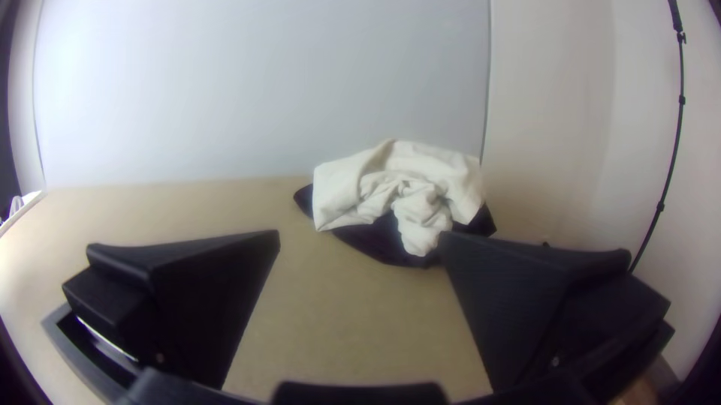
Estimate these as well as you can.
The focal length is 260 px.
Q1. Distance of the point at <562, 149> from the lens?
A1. 33.3 in

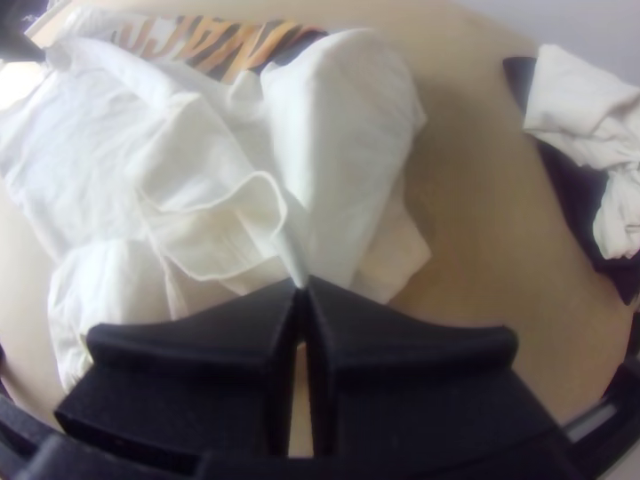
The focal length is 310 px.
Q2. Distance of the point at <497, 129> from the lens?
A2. 10.0 in

